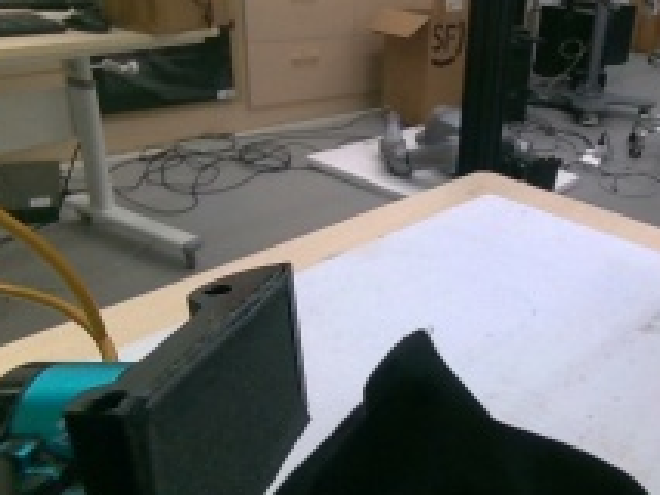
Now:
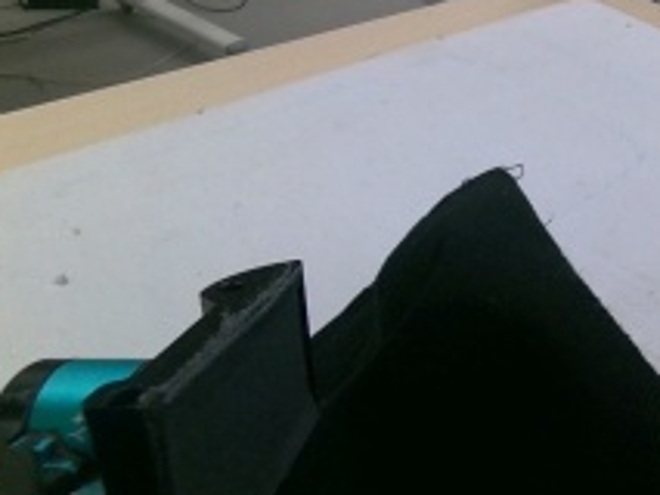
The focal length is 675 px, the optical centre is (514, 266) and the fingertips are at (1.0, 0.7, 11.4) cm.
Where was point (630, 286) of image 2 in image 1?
[526, 401]
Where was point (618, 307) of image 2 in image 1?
[517, 416]
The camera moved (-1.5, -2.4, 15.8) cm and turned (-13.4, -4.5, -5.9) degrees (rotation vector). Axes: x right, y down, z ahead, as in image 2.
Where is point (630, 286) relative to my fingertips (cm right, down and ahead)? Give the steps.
Same point in image 1: (526, 401)
Lens distortion: small
Without the rotation = (526, 401) rotated by (13.4, 4.5, 5.9) degrees = (573, 245)
Shift in x = 573 - 630 = -57 px
Pixels from centre = 573 - 514 = 59 px
Depth = (focal length * move right - pixels from centre * move ahead) / shift = (675 * (-1.5) - 59 * 15.8) / (-57) = (-1012.5 - 932.2) / (-57) = -1944.7 / (-57) = 34.1 cm
Right of the camera = (x - centre x) * depth / focal length = (630 - 514) * 34.1 / 675 = 5.9 cm
Down from the camera = (y - centre y) * depth / focal length = (286 - 266) * 34.1 / 675 = 1.0 cm
From the fingertips = (right, down, depth) - fingertips = (5.9, 1.0, 34.1) - (1.0, 0.7, 11.4) = (4.9, 0.3, 22.7) cm
Between the fingers? no
